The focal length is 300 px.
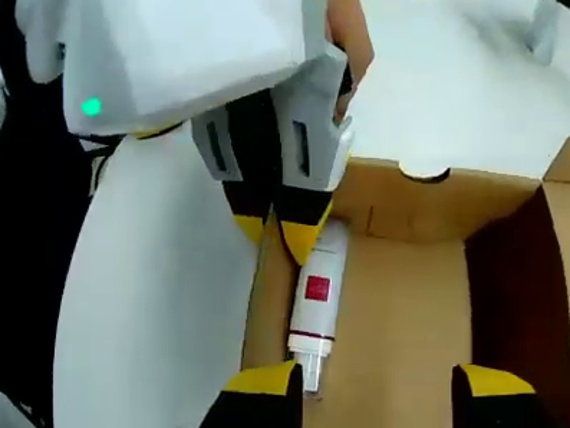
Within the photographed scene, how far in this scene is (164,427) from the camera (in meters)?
0.18

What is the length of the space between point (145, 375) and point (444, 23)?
63.6cm

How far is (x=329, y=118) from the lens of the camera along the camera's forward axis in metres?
0.11

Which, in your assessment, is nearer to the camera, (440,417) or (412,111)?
(440,417)

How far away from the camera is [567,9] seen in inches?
8.87

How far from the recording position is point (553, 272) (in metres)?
0.11

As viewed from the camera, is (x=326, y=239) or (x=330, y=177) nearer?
(x=330, y=177)

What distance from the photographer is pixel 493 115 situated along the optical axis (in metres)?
0.28

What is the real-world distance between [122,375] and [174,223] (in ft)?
0.47

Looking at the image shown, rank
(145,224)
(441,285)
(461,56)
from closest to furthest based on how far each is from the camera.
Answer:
1. (441,285)
2. (145,224)
3. (461,56)

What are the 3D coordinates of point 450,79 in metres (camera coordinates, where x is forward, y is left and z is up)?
(0.320, -0.199, 0.178)

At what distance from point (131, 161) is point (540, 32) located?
0.66 metres

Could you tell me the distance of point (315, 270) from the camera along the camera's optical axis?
0.19m

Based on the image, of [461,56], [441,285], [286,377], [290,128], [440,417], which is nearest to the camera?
[286,377]

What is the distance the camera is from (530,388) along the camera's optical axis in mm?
60

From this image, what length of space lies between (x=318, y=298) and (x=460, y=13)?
60.3cm

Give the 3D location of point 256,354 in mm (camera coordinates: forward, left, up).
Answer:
(131, 16, -64)

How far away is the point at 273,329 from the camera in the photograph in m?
0.15

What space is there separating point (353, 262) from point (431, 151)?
0.455 feet

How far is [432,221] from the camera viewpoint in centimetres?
19.3

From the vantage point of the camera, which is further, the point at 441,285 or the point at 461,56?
the point at 461,56

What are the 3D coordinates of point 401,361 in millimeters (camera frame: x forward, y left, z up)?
(179, -75, -102)

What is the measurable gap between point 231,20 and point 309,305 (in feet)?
0.53
